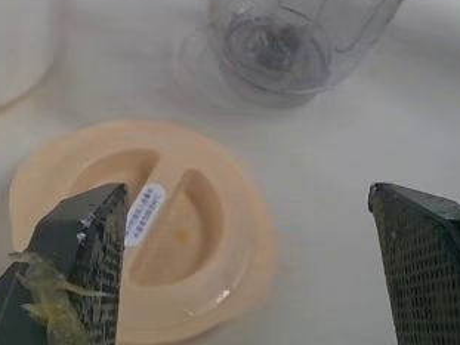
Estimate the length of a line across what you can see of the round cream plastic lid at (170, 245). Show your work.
True size ≈ 13.3 cm
Opposite edges: (58, 139), (241, 312)
Apparent size = √((241 − 58)² + (312 − 139)²) = 252 px
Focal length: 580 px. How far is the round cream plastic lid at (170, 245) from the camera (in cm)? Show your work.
Distance from the camera = focal length × true size / apparent size = 580 × 13.3 / 252 = 30.6 cm
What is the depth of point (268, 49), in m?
0.34
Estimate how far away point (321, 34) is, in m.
0.32
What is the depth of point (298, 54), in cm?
33.8
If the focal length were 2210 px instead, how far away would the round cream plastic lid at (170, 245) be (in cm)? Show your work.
Distance from the camera = focal length × true size / apparent size = 2210 × 13.3 / 252 = 116.6 cm
